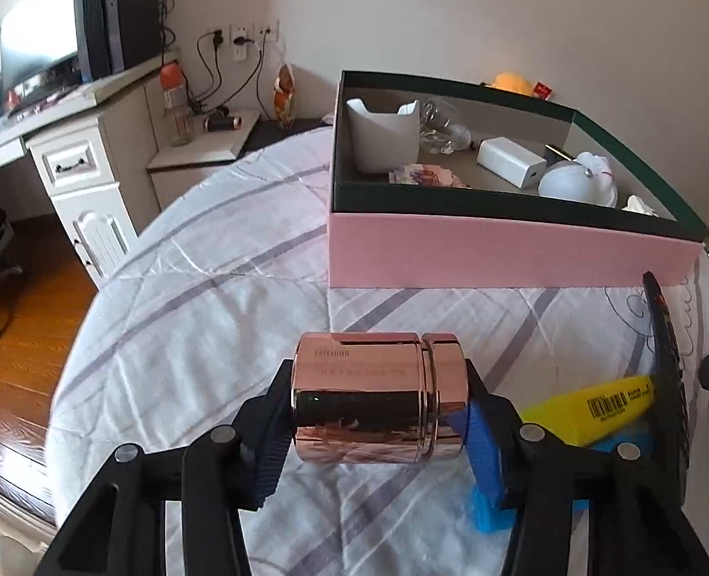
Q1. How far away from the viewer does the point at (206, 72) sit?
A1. Approx. 37.7 inches

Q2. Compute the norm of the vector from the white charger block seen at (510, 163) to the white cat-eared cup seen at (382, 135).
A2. Approx. 4.4 inches

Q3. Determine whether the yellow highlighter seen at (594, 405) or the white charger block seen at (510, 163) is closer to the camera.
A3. The yellow highlighter

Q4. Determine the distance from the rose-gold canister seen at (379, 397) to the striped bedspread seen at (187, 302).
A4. Approx. 4.5 inches

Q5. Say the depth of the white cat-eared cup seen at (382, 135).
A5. Approx. 8.5 inches

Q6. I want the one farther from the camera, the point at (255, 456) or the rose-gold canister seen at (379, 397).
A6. The rose-gold canister seen at (379, 397)

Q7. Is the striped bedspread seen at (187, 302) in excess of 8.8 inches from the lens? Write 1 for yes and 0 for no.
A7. 0

